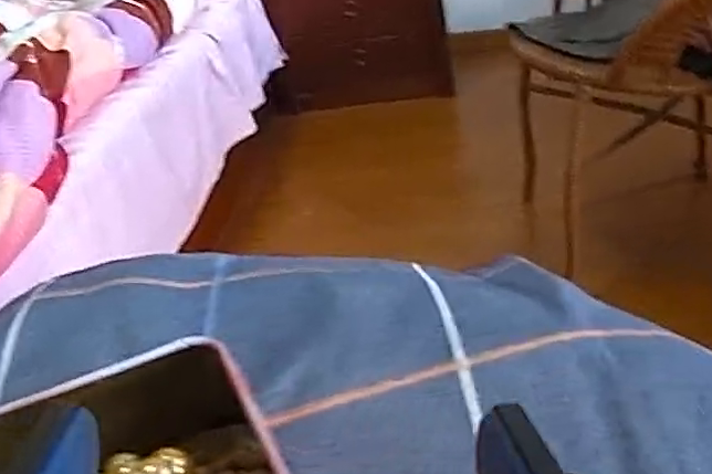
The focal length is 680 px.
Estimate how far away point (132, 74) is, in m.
1.260
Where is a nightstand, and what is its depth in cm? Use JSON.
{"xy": [362, 32], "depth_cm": 192.0}
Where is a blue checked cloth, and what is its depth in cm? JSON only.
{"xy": [374, 366], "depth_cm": 22.8}
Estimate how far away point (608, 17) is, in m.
1.042
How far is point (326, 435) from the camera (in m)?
0.210
